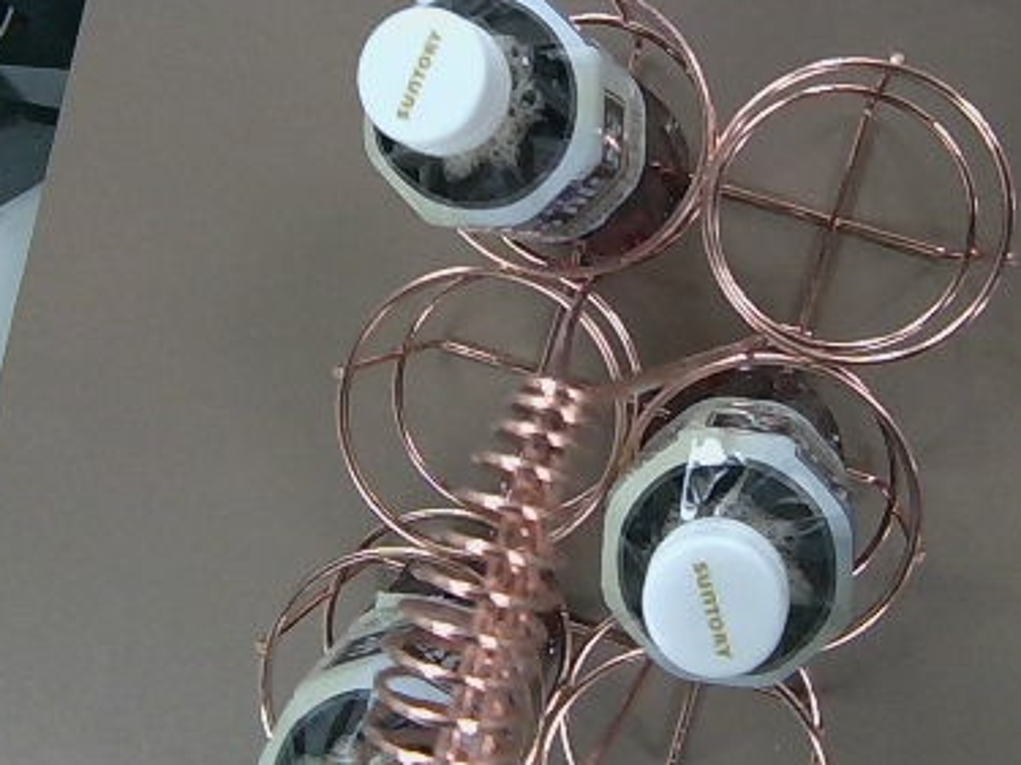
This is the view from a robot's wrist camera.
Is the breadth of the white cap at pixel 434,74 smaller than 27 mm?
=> no
